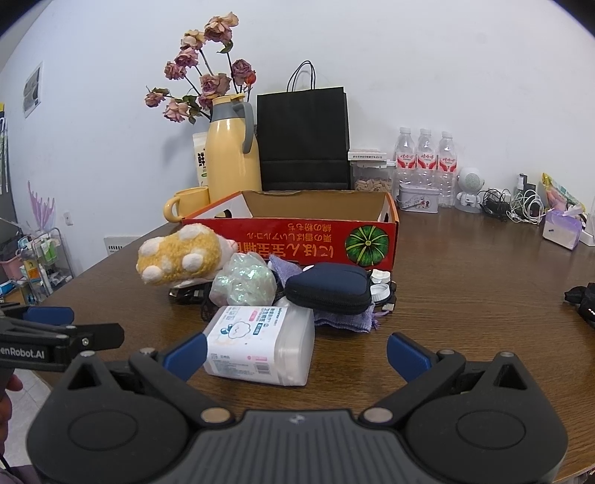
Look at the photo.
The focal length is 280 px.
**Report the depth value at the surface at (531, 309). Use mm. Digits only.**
256

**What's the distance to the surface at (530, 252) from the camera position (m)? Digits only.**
0.410

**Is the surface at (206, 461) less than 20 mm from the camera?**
No.

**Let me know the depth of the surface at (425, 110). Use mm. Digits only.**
654

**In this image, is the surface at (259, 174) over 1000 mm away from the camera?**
No.

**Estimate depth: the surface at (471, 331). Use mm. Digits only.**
242

